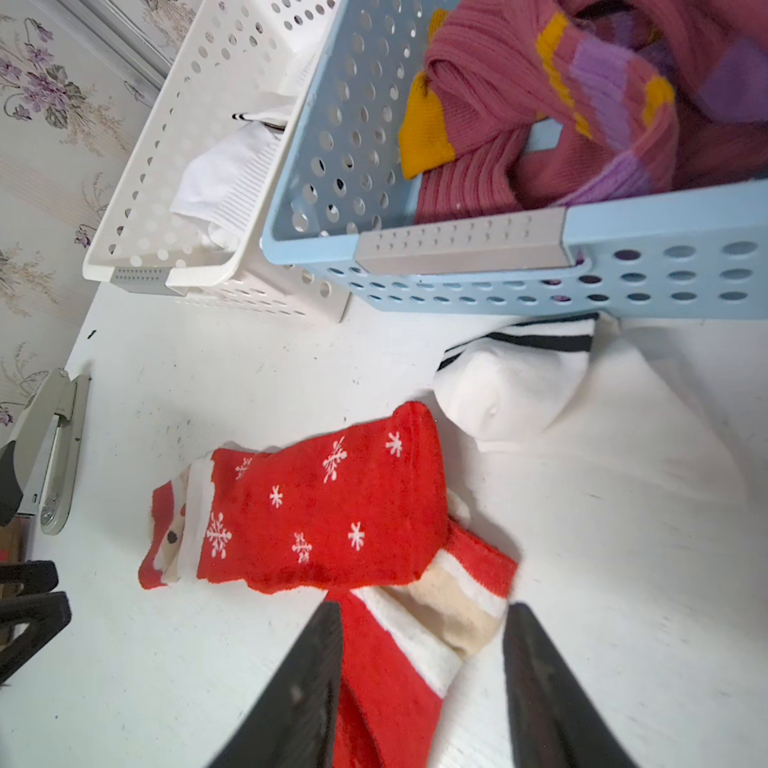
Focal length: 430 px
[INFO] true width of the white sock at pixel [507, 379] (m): 0.07
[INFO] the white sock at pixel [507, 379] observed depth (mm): 172
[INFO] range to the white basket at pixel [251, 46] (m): 0.40
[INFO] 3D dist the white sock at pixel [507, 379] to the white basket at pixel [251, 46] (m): 0.42
